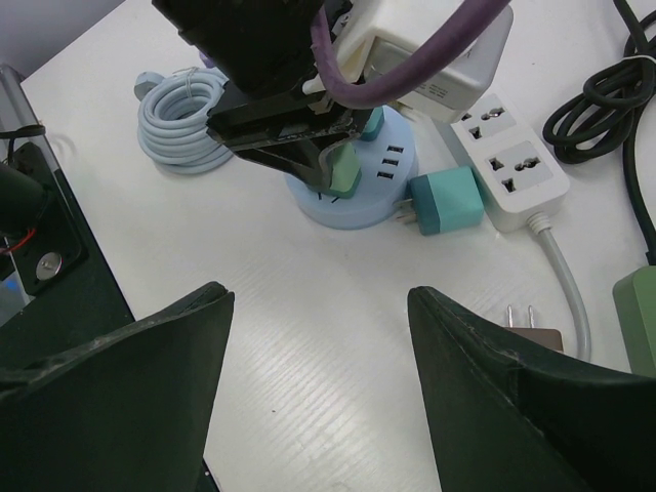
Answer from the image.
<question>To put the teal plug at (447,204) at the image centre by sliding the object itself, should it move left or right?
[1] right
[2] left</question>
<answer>[2]</answer>
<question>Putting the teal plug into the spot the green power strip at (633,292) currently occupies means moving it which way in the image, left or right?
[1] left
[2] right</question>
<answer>[2]</answer>
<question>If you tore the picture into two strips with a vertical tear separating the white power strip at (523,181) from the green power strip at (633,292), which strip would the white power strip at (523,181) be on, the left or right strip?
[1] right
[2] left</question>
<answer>[2]</answer>
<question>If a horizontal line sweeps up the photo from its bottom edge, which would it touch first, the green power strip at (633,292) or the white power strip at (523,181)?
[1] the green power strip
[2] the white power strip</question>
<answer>[1]</answer>
